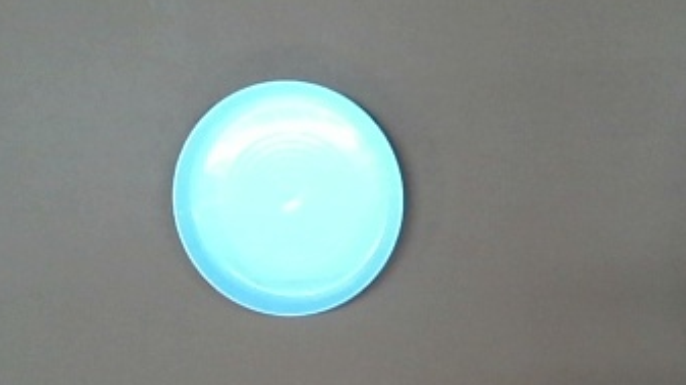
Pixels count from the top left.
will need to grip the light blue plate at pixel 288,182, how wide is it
About 0.182 meters, judging by the image.

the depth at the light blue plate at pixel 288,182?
About 0.634 meters from the camera.

